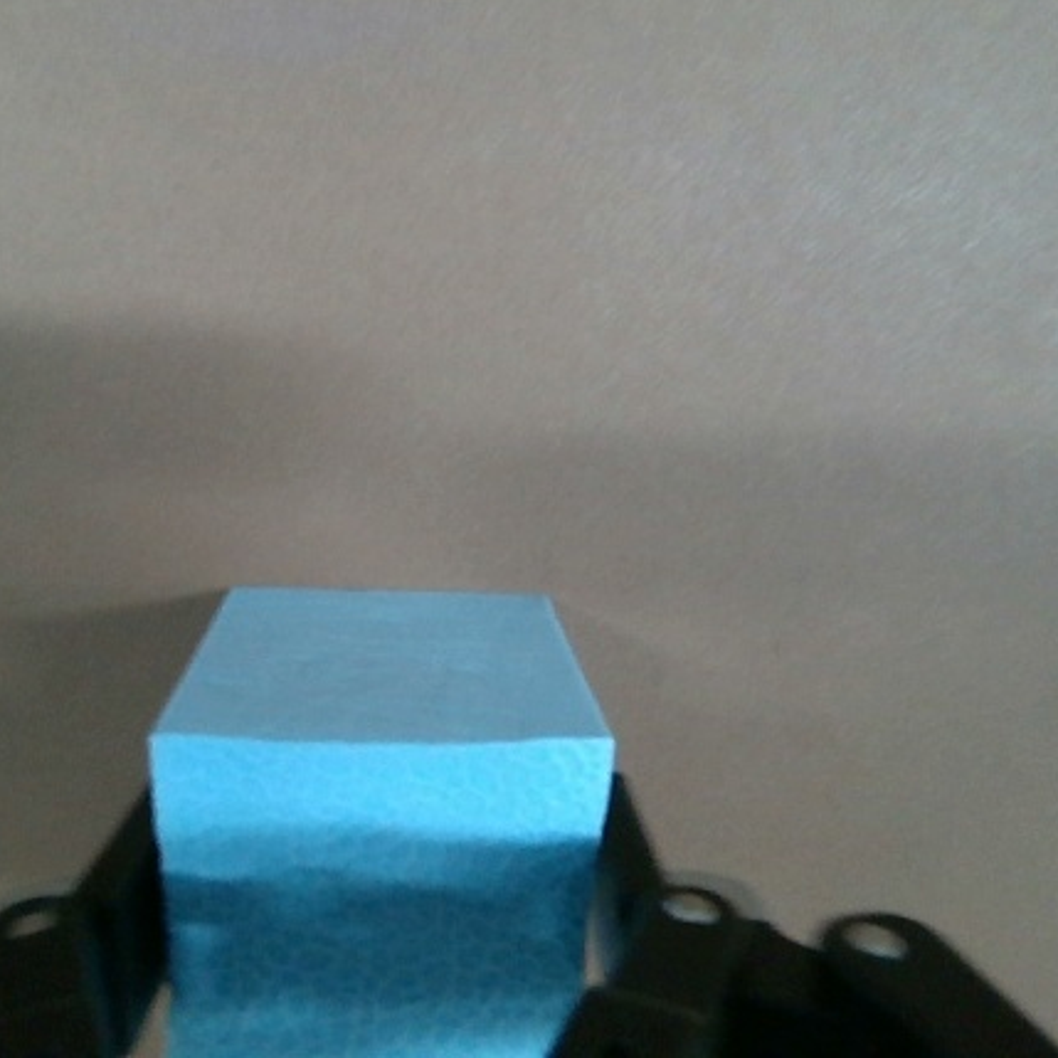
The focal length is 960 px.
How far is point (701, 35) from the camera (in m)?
0.162
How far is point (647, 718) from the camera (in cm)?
18.5
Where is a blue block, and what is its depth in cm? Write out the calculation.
Location: (383, 763)
Opposite edges: (156, 823), (602, 823)
Apparent size = 602 − 156 = 446 px
Actual size ≈ 5.7 cm
Distance from the camera = focal length × actual size ÷ apparent size = 960 × 5.7 ÷ 446 = 12.3 cm
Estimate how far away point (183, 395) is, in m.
0.170
